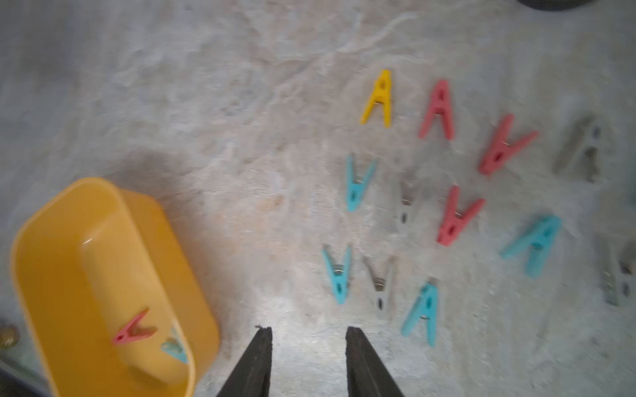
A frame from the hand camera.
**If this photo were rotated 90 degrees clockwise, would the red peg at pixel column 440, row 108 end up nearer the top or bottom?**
Bottom.

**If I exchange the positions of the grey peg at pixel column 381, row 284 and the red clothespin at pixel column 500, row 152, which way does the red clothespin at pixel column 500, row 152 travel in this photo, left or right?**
Left.

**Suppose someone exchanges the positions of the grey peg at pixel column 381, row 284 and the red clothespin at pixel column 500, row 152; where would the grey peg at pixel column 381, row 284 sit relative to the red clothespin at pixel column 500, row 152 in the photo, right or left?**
Right.

